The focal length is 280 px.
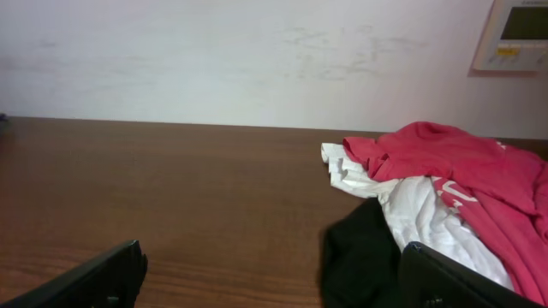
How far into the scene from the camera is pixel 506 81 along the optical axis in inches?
21.37

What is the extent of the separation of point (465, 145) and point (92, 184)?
615mm

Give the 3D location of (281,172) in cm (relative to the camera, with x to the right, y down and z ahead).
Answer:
(1.6, 3.2, 46.6)

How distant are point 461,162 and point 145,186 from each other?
480mm

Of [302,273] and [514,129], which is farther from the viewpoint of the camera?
[514,129]

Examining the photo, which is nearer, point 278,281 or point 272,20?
point 278,281

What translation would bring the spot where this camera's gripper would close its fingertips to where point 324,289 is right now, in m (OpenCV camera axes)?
(0.051, 0.096, 0.171)

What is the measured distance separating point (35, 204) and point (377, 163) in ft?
1.677

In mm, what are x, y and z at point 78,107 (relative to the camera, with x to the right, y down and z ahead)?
(-464, -110, 661)

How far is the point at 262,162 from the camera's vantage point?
0.495 meters

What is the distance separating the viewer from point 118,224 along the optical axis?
0.355 meters

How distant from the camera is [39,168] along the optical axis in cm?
47.1

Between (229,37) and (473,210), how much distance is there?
1.620 ft

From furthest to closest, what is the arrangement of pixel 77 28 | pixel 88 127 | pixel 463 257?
pixel 88 127 → pixel 77 28 → pixel 463 257

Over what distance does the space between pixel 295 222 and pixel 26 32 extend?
27.20 inches

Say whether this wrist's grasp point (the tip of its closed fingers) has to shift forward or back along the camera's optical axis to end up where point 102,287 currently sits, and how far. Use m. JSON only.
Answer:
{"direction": "back", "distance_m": 0.022}

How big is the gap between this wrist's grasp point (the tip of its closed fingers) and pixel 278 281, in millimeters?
212

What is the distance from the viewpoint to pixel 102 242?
1.078 ft

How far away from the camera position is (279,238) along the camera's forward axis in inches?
13.25

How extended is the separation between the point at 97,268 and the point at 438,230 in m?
0.339

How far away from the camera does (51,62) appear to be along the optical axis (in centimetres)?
61.3

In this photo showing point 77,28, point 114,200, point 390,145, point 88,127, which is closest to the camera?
point 114,200

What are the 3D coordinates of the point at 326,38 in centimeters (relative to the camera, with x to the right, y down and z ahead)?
(10.7, -22.1, 53.7)

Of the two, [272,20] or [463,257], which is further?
[272,20]

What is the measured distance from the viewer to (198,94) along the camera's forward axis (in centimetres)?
61.7

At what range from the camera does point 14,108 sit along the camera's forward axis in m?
0.679

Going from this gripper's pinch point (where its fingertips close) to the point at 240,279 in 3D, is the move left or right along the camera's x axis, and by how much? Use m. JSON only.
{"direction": "left", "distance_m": 0.032}
